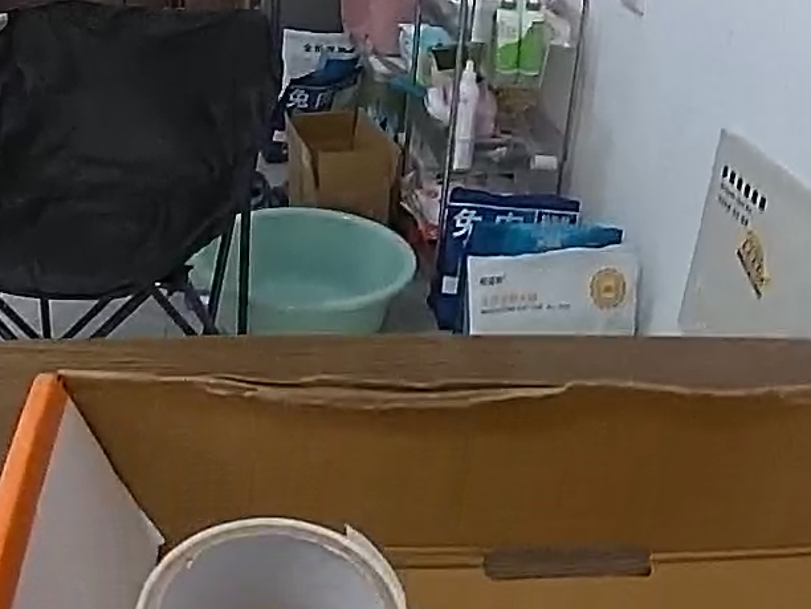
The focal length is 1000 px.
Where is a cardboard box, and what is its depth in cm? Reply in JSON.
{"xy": [341, 158], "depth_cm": 200.6}
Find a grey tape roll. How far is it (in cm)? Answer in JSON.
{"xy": [267, 565], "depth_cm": 16.0}
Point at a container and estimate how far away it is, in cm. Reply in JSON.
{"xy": [326, 272], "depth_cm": 181.0}
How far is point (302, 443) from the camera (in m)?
0.284
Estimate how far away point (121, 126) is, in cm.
146.9
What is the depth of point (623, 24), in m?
1.575
